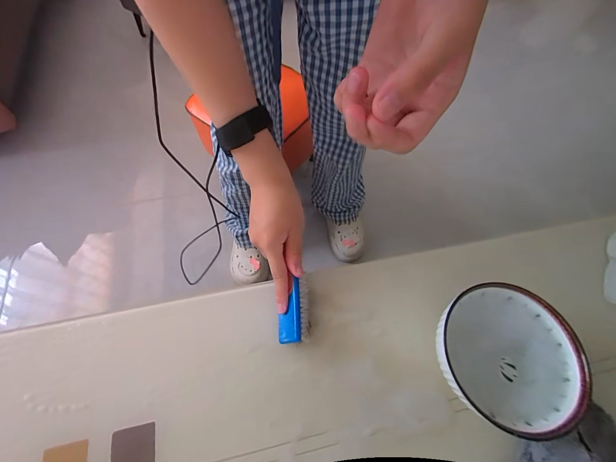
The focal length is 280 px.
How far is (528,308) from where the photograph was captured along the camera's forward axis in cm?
28.7

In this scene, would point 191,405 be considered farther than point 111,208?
No

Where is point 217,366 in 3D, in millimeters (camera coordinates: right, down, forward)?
(-100, 148, 307)

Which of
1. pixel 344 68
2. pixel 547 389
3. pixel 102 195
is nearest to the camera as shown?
pixel 547 389

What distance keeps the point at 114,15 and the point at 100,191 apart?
3.386 ft

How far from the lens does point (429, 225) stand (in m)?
1.028

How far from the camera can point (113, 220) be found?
72.06 inches

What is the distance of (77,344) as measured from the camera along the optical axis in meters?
0.301

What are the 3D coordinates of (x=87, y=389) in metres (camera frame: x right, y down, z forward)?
(-0.225, 0.162, 0.286)

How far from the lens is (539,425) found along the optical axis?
0.799 feet

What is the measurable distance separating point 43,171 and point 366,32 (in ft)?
5.848

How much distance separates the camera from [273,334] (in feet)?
1.049

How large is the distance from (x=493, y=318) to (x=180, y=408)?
0.337m

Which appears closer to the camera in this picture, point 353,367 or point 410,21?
point 410,21

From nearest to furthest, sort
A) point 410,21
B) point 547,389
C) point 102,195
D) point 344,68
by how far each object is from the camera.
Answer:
point 410,21
point 547,389
point 344,68
point 102,195

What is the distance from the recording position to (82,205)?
1647mm

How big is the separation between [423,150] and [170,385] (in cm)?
108.3

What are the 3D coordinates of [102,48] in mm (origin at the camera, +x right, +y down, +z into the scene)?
(-1181, -1048, 1607)

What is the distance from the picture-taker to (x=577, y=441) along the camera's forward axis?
25.5cm

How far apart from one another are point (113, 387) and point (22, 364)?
3.97 inches

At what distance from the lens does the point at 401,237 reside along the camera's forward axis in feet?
3.530

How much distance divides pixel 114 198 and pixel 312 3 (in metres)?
1.931

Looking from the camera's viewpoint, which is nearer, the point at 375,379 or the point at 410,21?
the point at 410,21
